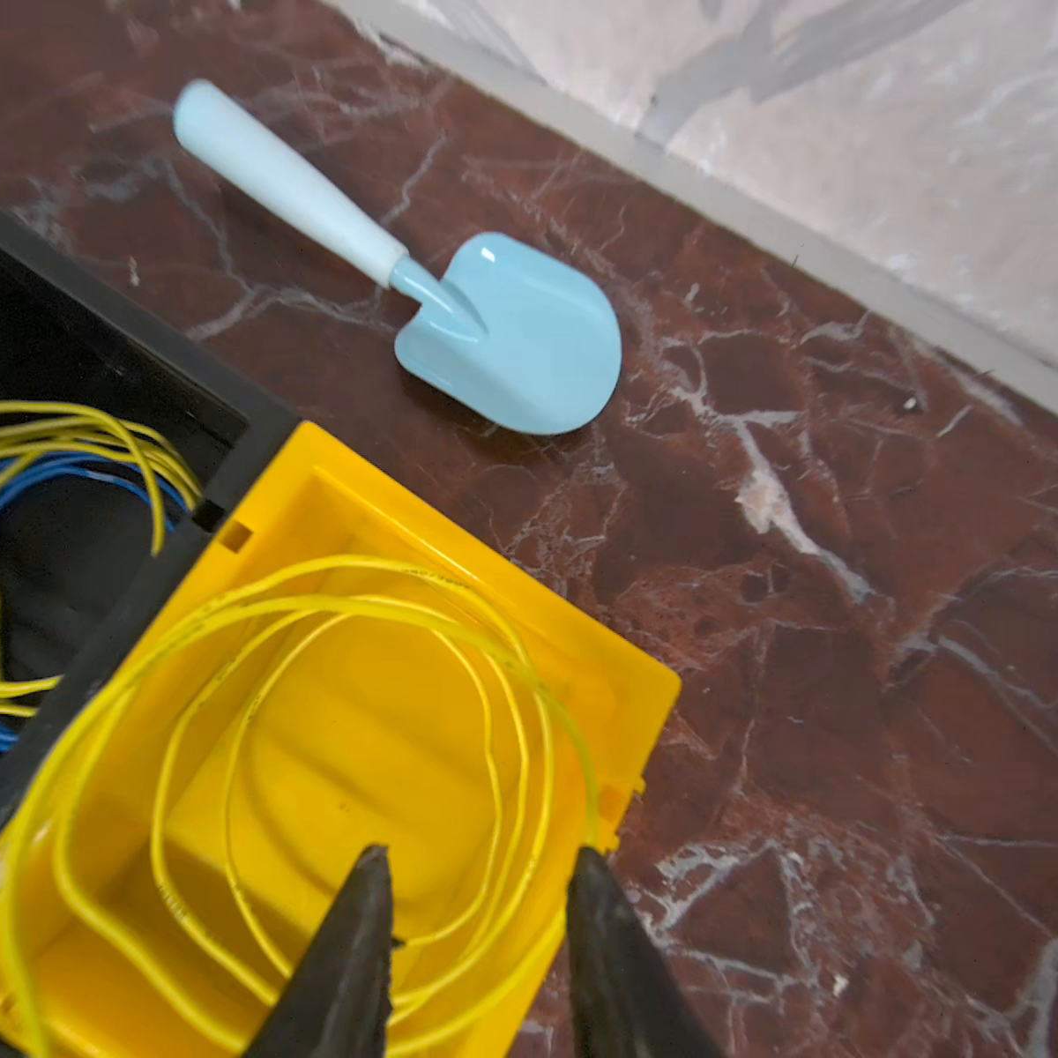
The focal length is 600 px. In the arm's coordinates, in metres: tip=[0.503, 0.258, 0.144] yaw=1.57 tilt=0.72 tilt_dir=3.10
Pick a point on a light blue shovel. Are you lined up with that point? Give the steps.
Light blue shovel: at (508, 338)
Spot straight below the gripper: (454, 774)
Error right in the picture ~ 0.022 m
Error up in the picture ~ 0.160 m
Picture right, in the arm's axes = (cos(yaw), sin(yaw)) = (cos(1.57), sin(1.57)) = (0.001, 1.000)
Picture up, in the arm's axes = (-sin(yaw), cos(yaw)) = (-1.000, 0.001)
Move = error right * picture right + error up * picture up = 0.022 * (0.001, 1.000) + 0.160 * (-1.000, 0.001) = (-0.160, 0.022) m
Target = tip + move = (0.503, 0.258) + (-0.160, 0.022) = (0.343, 0.280) m
Distance to move = sqrt((-0.160)**2 + 0.022**2) = 0.162 m
Lined up (within 0.02 m)? 0.162 >= 0.02, so no
